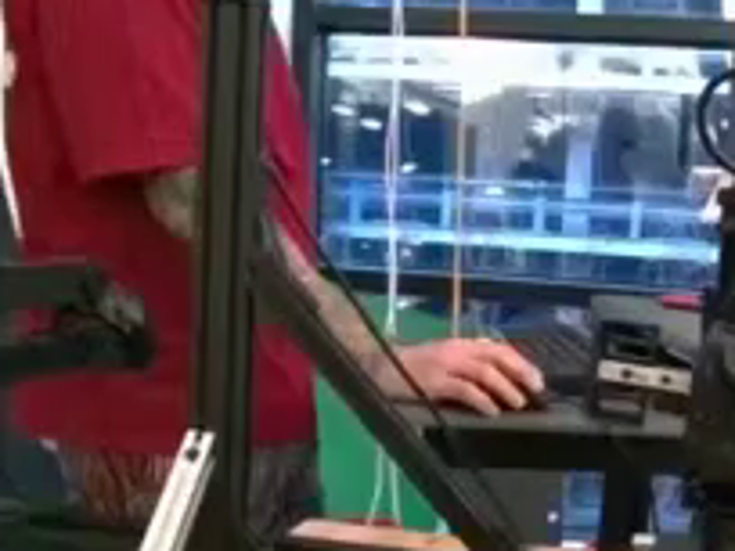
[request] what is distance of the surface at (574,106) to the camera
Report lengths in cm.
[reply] The depth is 374.8 centimeters.
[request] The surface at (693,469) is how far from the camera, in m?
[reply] It's about 0.720 meters away.
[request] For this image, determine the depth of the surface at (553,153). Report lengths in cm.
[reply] 376.9 centimeters, roughly.
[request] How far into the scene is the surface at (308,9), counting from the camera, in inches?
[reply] Roughly 157.4 inches from the viewpoint.
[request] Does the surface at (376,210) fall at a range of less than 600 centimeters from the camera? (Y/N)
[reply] Y
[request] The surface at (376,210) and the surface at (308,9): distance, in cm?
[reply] Close to 69.6 centimeters.
